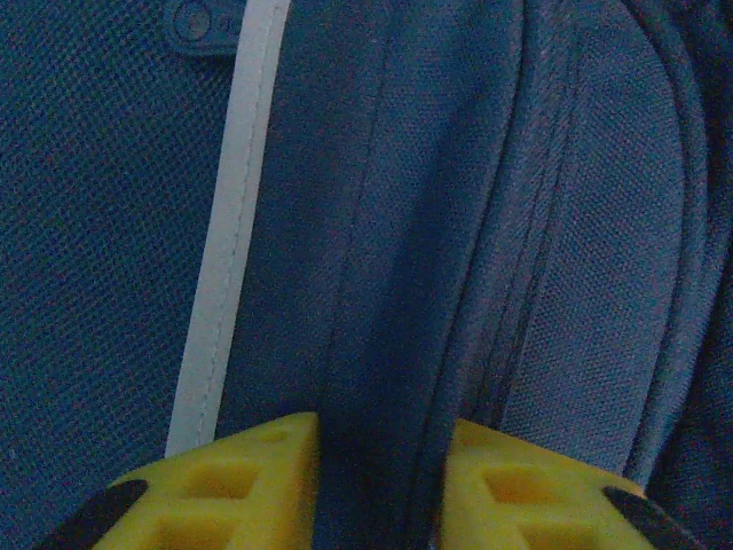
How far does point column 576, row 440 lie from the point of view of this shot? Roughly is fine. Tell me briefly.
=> It's roughly 3 inches from the lens.
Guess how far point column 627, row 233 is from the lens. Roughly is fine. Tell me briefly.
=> It's 3 inches away.
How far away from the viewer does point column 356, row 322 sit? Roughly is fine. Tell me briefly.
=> Around 3 inches.
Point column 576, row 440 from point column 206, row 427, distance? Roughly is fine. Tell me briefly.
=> ~3 inches
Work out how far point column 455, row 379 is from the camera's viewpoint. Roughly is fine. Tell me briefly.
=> Maybe 3 inches.
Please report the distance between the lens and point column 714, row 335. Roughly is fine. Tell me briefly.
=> It's roughly 4 inches from the lens.
